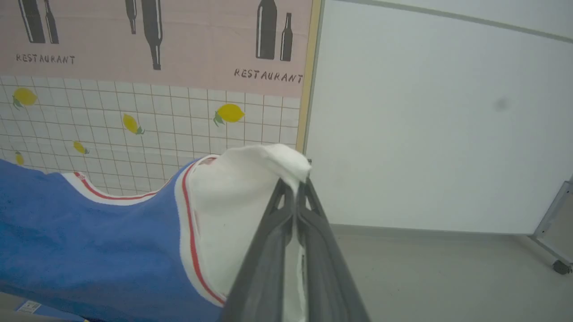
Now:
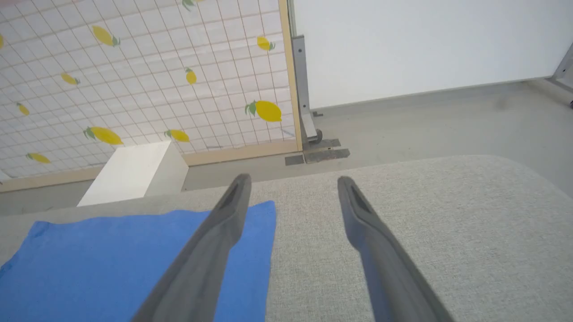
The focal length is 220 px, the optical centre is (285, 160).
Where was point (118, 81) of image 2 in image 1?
[126, 162]
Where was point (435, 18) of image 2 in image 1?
[428, 170]
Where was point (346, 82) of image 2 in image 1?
[343, 206]
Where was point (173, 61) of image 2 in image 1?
[187, 160]
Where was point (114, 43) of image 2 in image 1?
[138, 132]
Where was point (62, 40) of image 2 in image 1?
[90, 116]
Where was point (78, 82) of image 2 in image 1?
[86, 152]
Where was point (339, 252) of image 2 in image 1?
out of view
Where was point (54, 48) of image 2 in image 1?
[79, 119]
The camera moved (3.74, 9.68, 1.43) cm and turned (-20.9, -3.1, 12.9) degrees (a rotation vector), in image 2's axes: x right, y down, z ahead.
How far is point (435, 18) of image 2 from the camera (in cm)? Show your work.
Match in image 1: (428, 170)
Lens distortion: too large to triangulate
Depth by eye: about 64.9 cm
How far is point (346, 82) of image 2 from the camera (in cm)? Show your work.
Match in image 1: (343, 206)
Lens distortion: small
Without the rotation = (343, 206) rotated by (20.9, 3.1, -12.9) degrees = (356, 110)
Shift in y = 110 - 82 = 28 px
Pixels from centre = 110 - 160 = -50 px
Depth = (focal length * move down - pixels from centre * move ahead) / shift = (220 * 9.68 - (-50) * 1.43) / 28 = (2129.6 - (-71.5)) / 28 = 2201.1 / 28 = 78.6 cm
